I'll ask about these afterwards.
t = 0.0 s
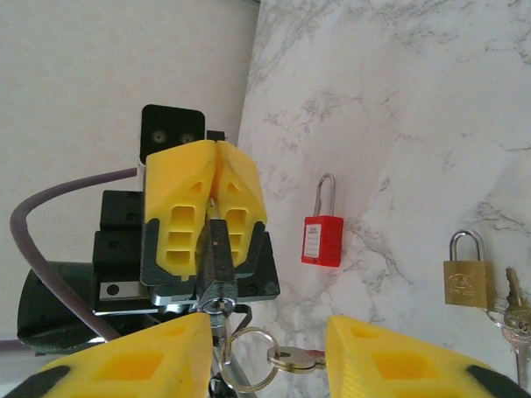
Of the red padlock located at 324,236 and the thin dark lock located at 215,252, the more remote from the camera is the red padlock.
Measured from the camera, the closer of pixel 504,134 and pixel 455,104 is pixel 504,134.
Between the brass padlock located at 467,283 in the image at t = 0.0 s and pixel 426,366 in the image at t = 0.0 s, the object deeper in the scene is the brass padlock located at 467,283 in the image at t = 0.0 s.
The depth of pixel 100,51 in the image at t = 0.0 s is 67.0 cm.
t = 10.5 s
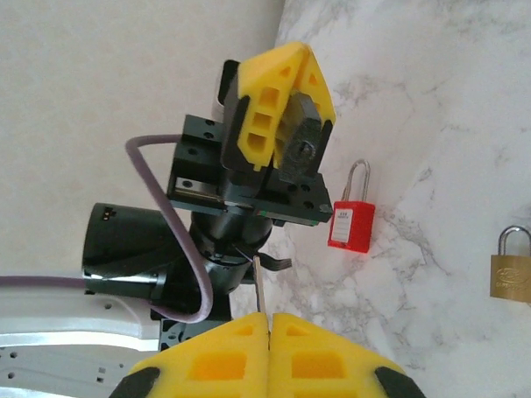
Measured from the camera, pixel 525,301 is 17.6 cm away.
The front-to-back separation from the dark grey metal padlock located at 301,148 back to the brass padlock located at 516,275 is 3.5 cm.
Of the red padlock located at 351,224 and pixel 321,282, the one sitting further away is pixel 321,282.
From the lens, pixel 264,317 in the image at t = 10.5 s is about 8.7 cm away.
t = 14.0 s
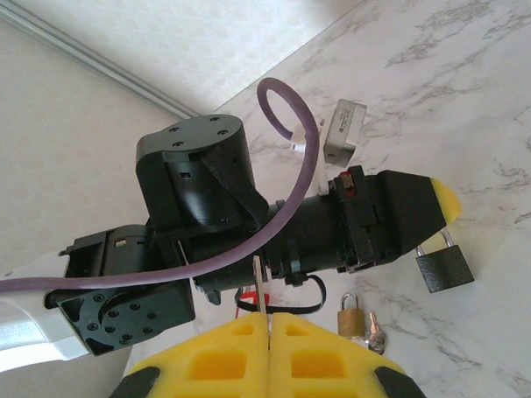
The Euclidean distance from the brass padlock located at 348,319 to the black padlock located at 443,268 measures 9.6 cm.
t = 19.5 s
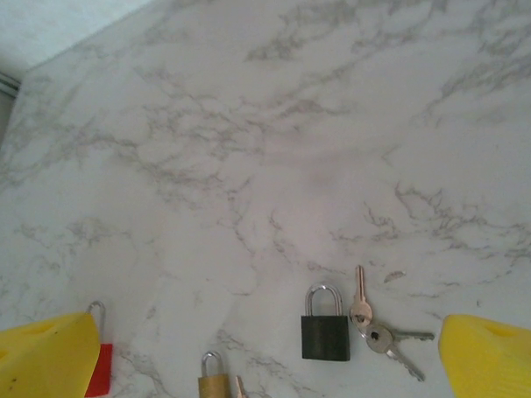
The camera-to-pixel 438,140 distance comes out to 23.7 cm.
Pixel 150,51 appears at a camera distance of 46.3 cm.
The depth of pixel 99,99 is 49.8 cm.
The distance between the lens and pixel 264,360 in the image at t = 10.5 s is 6.6 cm.
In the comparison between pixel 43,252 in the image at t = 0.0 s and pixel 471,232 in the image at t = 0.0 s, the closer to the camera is pixel 471,232 in the image at t = 0.0 s.
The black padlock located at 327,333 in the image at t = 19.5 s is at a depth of 22.4 cm.
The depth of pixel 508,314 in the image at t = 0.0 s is 16.7 cm.
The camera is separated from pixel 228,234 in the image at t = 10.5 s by 22.5 cm.
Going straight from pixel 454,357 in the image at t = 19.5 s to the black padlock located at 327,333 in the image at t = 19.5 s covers 14.6 cm.
